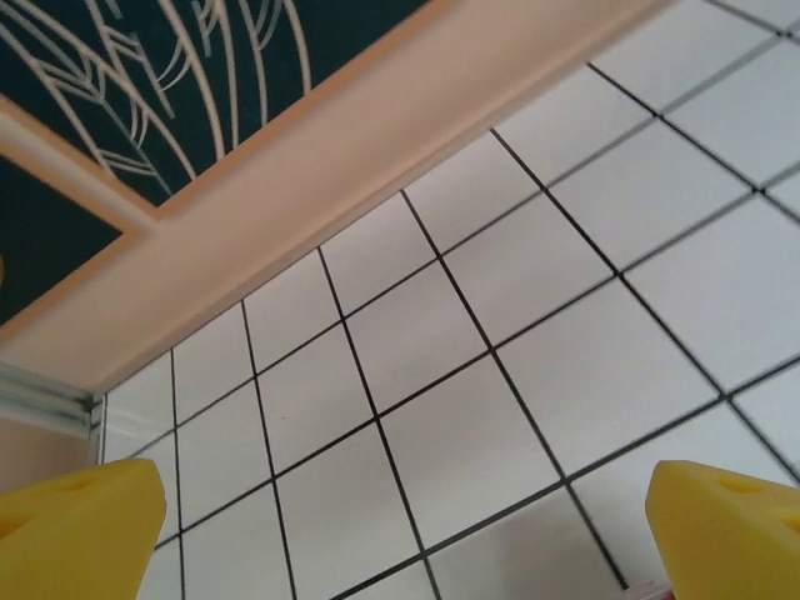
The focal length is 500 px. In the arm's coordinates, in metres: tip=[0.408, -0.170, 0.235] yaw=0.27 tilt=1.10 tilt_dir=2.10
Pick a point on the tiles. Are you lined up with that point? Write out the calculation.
Tiles: at (438, 438)
Going straight down, the gripper lands at: (587, 573)
Offset right in the image ≈ -0.083 m
Offset up in the image ≈ 0.085 m
Image right, in the arm's axes = (cos(yaw), sin(yaw)) = (cos(0.27), sin(0.27)) = (0.964, 0.267)
Image up, in the arm's axes = (-sin(yaw), cos(yaw)) = (-0.267, 0.964)
Move = offset right * image right + offset up * image up = -0.083 * (0.964, 0.267) + 0.085 * (-0.267, 0.964) = (-0.103, 0.060) m
Target = tip + move = (0.408, -0.170) + (-0.103, 0.060) = (0.305, -0.110) m
Distance to move = sqrt((-0.103)^2 + 0.060^2) = 0.119 m
Lined up (within 0.02 m)? 0.119 >= 0.02, so no
